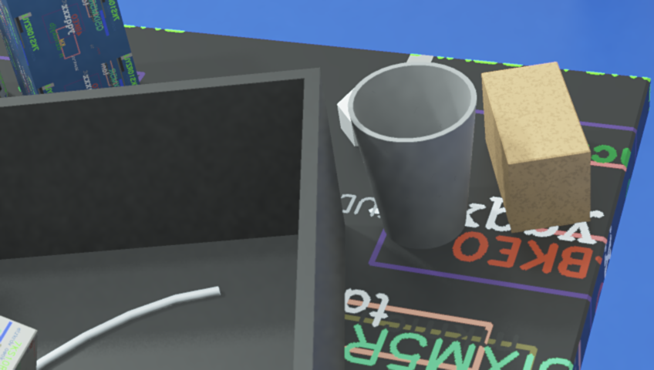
The surface at <50, 262> and the box at <537, 147>: distance? Don't use digits.
Answer: Thirty centimetres.
Does the cup at <420, 166> sit beyond the 100 centimetres mark from the camera?
Answer: No.
Is the box at <537, 147> or is the surface at <198, 0> the farther one from the camera?
Answer: The surface at <198, 0>.
Check whether the surface at <579, 126> lies at a greater depth than the surface at <133, 18>.
Answer: No.
What's the as-the-crow-flies distance from the surface at <133, 18> to the cup at <420, 166>? Don't use digits.
Answer: One hundred eighty-eight centimetres.
distance camera the surface at <116, 140>
Don't use digits.
Answer: Seventy-seven centimetres.
